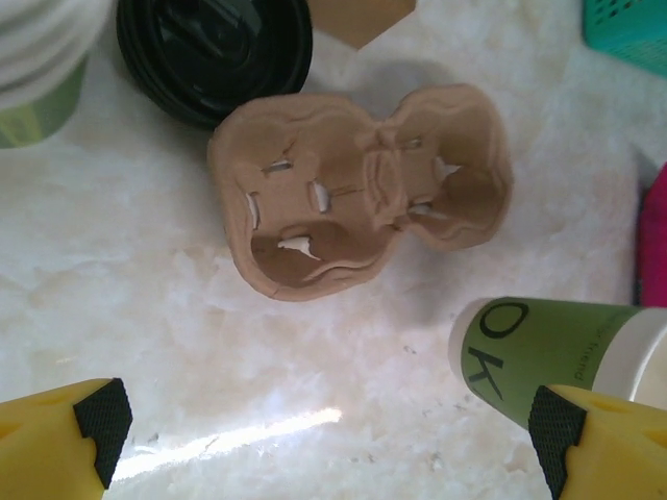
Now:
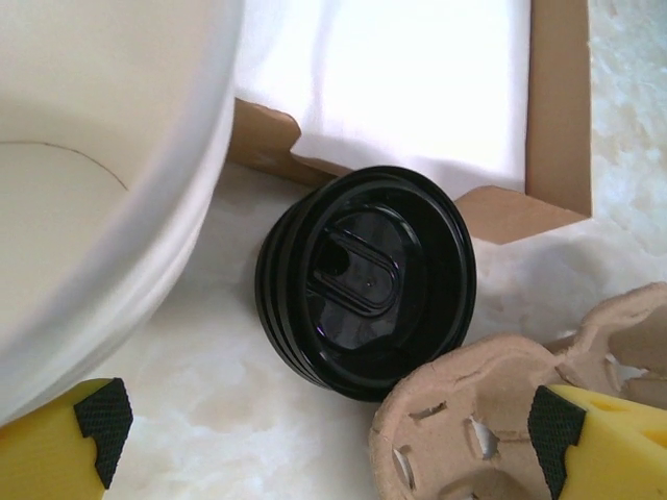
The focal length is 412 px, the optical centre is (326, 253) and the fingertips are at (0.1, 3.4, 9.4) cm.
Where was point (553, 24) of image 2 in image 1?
out of view
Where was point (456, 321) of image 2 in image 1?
[294, 69]
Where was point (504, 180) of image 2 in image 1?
out of view
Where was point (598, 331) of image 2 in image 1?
[413, 112]
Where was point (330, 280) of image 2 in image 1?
[182, 20]
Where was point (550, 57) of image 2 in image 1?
out of view
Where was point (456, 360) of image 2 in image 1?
[287, 100]
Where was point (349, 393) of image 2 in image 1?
[203, 124]
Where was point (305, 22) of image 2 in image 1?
out of view
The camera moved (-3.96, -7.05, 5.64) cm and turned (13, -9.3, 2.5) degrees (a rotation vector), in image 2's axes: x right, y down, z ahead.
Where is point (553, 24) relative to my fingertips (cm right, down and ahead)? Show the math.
Same point in image 1: out of view, so can't triangulate
Estimated depth ≈ 24.6 cm
Right of the camera ≈ 13.8 cm
Down from the camera ≈ -13.9 cm
Offset = (right, down, depth) - fingertips = (13.8, -13.9, 24.6) - (0.1, 3.4, 9.4) = (13.7, -17.3, 15.2) cm
Is that point where the fingertips would close? no
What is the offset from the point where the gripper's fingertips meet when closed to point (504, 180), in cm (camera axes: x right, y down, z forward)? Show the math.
Same point in image 1: out of view, so can't triangulate
Estimated depth ≈ 22.8 cm
Right of the camera ≈ 10.0 cm
Down from the camera ≈ -4.1 cm
Offset = (right, down, depth) - fingertips = (10.0, -4.1, 22.8) - (0.1, 3.4, 9.4) = (9.9, -7.5, 13.4) cm
Is that point where the fingertips would close? no
